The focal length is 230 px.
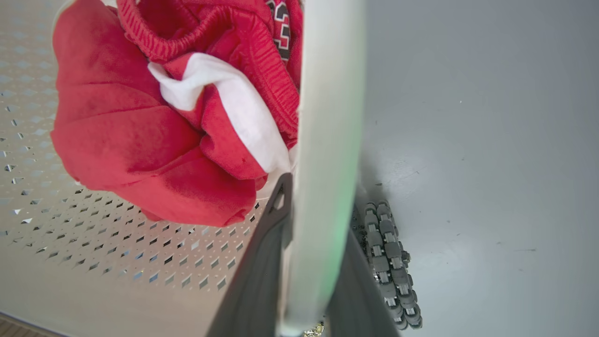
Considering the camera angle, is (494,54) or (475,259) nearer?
(494,54)

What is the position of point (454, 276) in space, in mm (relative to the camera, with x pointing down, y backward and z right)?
(242, -493, 345)

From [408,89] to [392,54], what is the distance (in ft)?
0.20

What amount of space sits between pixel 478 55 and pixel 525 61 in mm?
68

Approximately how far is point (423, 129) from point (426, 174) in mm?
85

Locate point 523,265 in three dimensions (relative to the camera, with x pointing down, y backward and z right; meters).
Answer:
(0.203, -0.446, 0.462)

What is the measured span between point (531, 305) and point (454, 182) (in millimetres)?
383

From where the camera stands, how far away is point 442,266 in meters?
0.49

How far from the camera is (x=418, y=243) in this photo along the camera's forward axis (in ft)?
1.56

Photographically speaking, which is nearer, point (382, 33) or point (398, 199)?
point (382, 33)

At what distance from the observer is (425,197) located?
432 millimetres

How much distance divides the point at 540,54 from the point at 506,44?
0.05 metres

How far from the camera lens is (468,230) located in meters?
0.44

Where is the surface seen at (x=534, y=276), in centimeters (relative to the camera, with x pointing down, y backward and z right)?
(23.0, -45.1, 49.4)

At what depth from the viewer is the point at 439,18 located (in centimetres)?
32.0

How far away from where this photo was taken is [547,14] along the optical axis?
294mm

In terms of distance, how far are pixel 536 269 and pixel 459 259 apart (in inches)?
6.10

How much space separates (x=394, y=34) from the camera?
342 millimetres

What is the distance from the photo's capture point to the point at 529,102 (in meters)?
0.34

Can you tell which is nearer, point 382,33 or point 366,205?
point 382,33

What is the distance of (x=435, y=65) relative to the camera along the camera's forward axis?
0.34 meters
